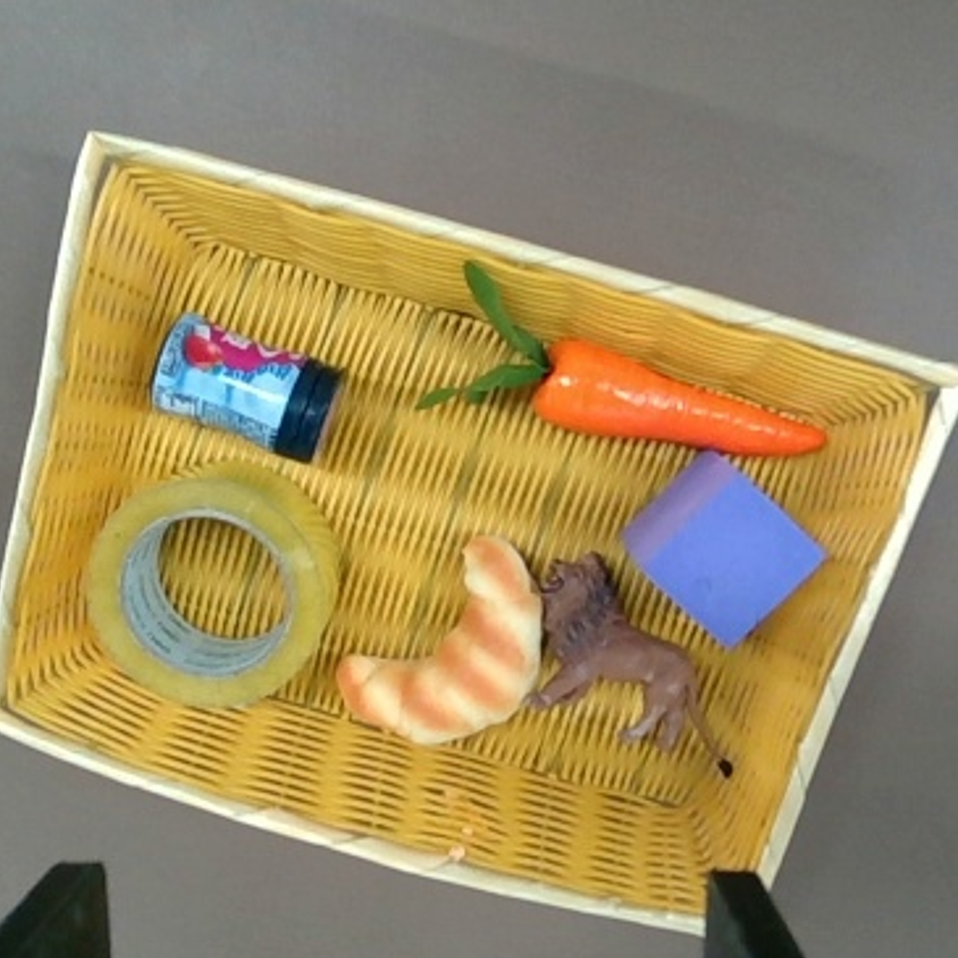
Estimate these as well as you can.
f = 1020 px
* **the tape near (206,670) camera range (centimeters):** 48.3
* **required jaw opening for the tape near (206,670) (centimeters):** 11.4
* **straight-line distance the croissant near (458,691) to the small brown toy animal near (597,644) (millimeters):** 71
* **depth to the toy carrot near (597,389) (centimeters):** 46.4
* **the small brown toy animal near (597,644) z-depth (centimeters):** 49.3
